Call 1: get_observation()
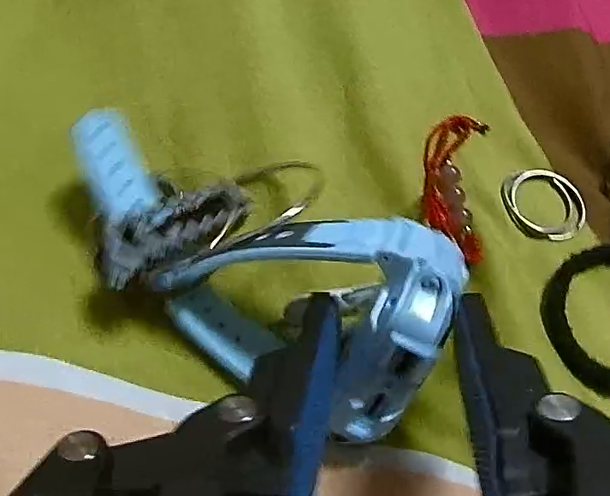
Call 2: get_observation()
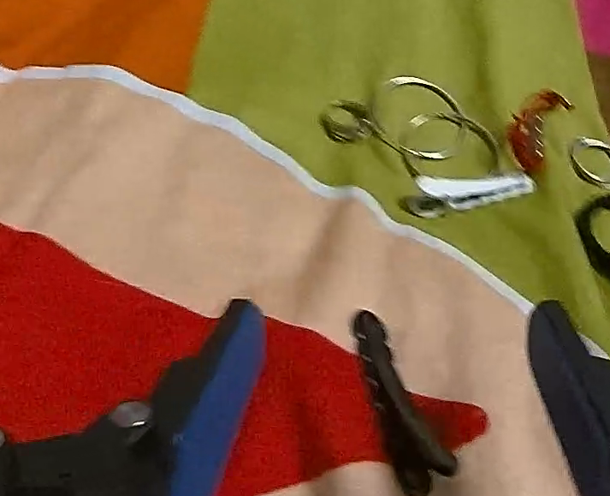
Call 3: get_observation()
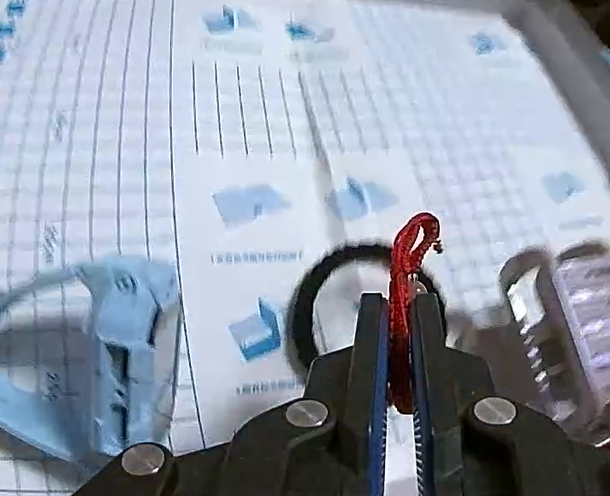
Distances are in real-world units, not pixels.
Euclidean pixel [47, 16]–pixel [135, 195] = 4.4 inches.
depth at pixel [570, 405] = 5.0 inches.
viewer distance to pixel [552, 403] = 5.2 inches.
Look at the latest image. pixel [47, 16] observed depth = 8.1 inches.
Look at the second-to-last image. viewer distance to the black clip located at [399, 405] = 5.1 inches.
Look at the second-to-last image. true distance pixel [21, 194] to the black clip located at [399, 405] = 5.5 inches.
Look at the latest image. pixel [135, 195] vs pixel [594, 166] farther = Pixel [594, 166].
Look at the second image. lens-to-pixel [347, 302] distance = 6.2 inches.
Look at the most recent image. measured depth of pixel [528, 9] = 10.9 inches.
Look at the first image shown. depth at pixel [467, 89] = 7.5 inches.
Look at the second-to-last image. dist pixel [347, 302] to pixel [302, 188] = 2.1 inches.
